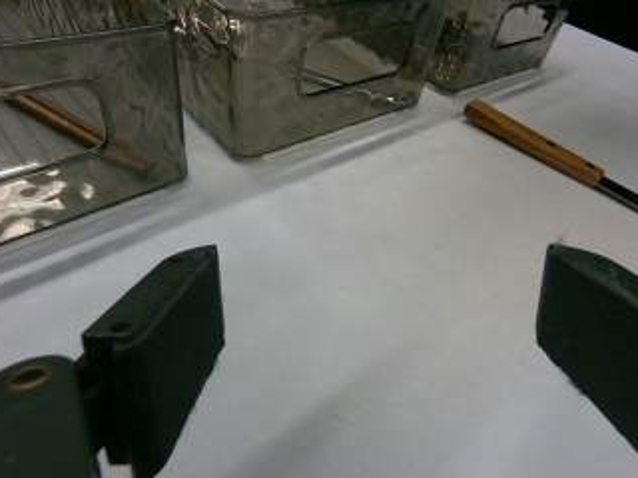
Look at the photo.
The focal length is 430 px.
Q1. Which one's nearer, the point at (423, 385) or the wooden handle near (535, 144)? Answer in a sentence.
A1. Checking the point at (423, 385) against the wooden handle near (535, 144), the one with less depth is the point at (423, 385).

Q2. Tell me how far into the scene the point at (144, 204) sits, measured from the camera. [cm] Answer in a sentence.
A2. From the lens, the point at (144, 204) is about 20.3 centimetres away.

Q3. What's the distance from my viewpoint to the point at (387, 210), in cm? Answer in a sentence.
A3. In this image, the depth of the point at (387, 210) is roughly 22.1 centimetres.

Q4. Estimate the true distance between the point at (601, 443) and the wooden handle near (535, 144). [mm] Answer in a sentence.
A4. A string stretched from the point at (601, 443) to the wooden handle near (535, 144) would measure 186 millimetres.

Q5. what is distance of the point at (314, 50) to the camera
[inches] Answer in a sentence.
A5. The depth of the point at (314, 50) is 8.8 inches.

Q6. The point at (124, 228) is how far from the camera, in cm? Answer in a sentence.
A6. The camera sees the point at (124, 228) at a depth of 19.1 centimetres.

